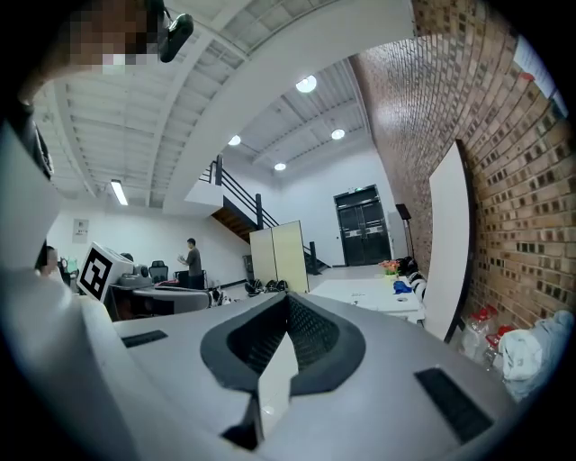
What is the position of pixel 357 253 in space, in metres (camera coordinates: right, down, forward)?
(2.979, 1.140, 5.374)

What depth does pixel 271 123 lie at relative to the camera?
4.625 meters

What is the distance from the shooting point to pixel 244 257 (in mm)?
5247

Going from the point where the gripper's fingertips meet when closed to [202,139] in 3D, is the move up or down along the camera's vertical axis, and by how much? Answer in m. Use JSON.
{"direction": "up", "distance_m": 1.143}

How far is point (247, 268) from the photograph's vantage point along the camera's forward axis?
518.8cm

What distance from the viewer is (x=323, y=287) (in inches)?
46.50

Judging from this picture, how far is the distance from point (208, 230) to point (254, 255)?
1907mm

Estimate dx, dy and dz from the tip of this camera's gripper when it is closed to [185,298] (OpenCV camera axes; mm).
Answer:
(-125, 40, 32)

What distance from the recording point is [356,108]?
3.948m

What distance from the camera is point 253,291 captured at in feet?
10.887

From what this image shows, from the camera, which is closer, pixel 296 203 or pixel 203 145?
pixel 203 145

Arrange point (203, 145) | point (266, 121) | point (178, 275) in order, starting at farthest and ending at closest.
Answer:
1. point (266, 121)
2. point (178, 275)
3. point (203, 145)

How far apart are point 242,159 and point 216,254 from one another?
4.426 metres

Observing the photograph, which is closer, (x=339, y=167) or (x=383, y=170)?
(x=383, y=170)

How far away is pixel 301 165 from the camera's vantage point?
22.711 feet

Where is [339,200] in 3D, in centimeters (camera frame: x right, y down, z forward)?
(234.9, -121.3, 589.0)

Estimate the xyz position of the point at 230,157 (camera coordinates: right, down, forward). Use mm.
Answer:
(-2526, -3075, 5317)

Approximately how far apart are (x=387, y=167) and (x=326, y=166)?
2.930 m

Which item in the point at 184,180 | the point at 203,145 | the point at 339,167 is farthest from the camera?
the point at 339,167

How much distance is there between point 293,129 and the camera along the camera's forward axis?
199.37 inches

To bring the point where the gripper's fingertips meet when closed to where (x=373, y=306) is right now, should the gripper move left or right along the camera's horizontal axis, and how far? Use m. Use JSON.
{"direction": "right", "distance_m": 0.502}

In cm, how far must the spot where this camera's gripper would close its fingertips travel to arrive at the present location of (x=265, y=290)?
355.9

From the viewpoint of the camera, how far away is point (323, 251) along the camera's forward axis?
6130mm

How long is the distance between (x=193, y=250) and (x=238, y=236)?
2.725 meters

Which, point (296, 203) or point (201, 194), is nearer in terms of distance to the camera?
point (201, 194)

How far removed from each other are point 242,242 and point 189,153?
4255 millimetres

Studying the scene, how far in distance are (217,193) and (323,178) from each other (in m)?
4.882
